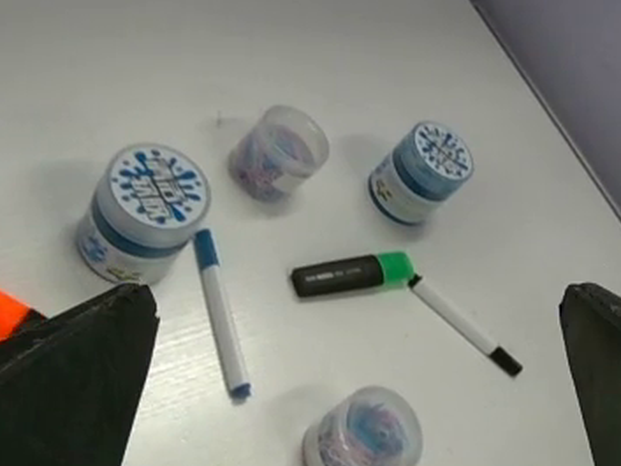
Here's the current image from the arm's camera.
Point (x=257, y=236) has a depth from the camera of 52 centimetres.
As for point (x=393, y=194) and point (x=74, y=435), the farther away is point (x=393, y=194).
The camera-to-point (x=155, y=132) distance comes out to 53 centimetres.
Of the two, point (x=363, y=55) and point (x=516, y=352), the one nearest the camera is point (x=516, y=352).
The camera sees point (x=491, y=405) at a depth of 54 centimetres.
